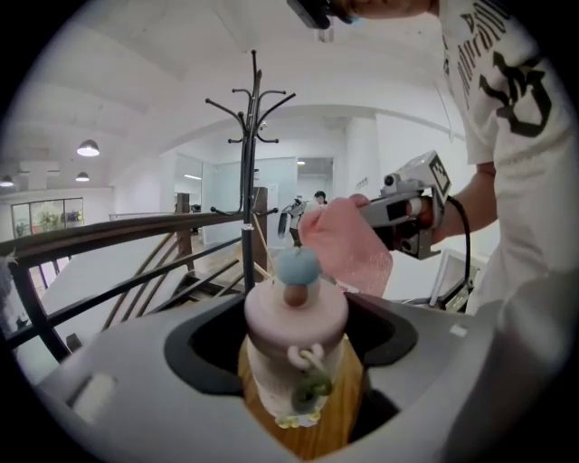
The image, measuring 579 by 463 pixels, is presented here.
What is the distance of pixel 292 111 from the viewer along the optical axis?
123.5 centimetres

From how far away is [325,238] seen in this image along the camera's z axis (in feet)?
0.564

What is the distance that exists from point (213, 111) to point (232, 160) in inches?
80.49

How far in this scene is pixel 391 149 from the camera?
1.072m

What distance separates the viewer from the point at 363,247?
5.69 inches

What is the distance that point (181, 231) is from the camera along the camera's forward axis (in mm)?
1783

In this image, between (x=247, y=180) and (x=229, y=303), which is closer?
(x=229, y=303)

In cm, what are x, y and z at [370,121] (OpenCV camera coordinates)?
(91.9, -126.1, 121.8)

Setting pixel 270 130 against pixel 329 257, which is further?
pixel 270 130

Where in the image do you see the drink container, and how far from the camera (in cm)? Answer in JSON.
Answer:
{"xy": [295, 321], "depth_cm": 8.0}

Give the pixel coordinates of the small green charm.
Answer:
[311, 391]

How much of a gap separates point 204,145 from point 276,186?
2.255 metres

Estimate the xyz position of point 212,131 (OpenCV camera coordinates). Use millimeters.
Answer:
(-1141, -1391, 1532)

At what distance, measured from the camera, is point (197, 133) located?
1.522m

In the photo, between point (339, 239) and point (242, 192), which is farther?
point (242, 192)

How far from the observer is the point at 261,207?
4.892ft

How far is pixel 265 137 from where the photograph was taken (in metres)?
2.974

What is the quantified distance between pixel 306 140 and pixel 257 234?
268.6 cm

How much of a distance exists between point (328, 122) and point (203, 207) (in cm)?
384.8
